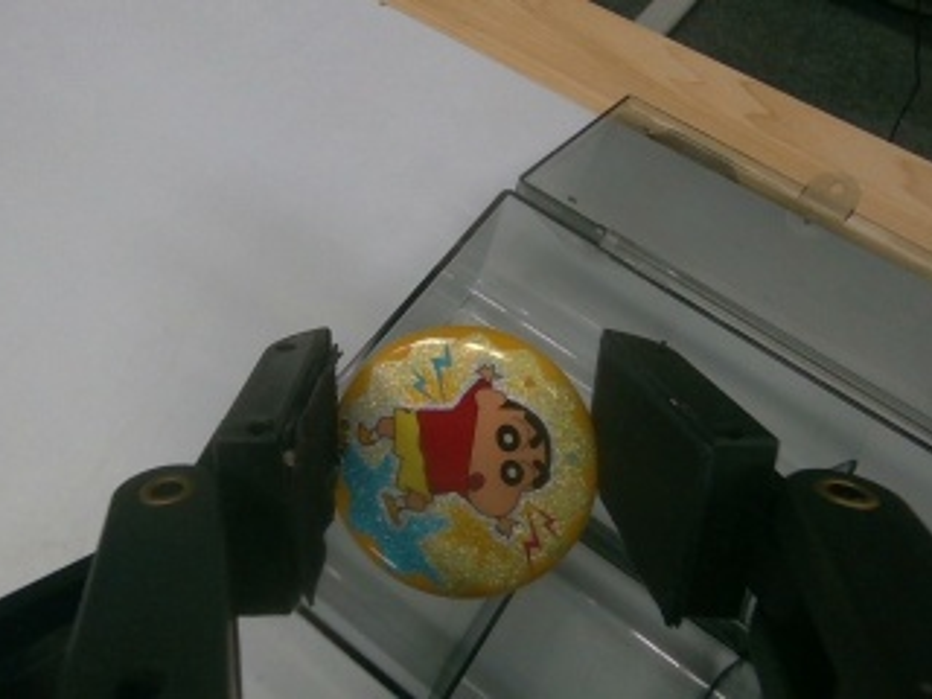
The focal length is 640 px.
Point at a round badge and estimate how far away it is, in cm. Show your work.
Pixel: (467, 435)
Edge pixels: (467, 327), (467, 595)
Apparent span = 595 - 327 = 268 px
Real span ≈ 3.7 cm
Distance = focal length · real span / apparent span = 640 · 3.7 / 268 = 8.8 cm
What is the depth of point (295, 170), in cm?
23.9
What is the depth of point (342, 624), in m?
0.17
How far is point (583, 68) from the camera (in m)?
0.31
